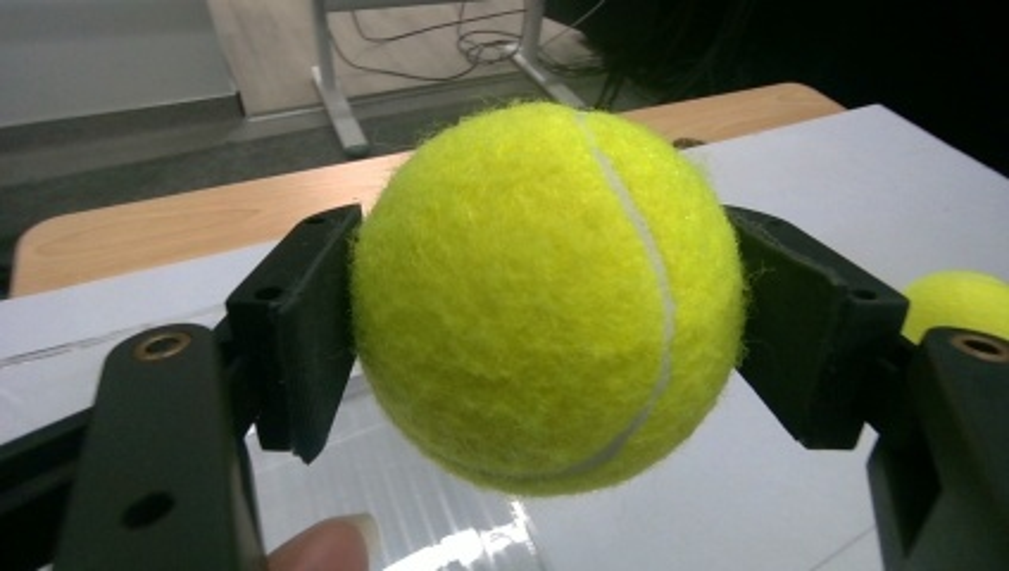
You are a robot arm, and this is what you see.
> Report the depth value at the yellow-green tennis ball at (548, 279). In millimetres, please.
around 74 millimetres
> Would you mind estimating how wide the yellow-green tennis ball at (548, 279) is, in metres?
around 0.07 metres
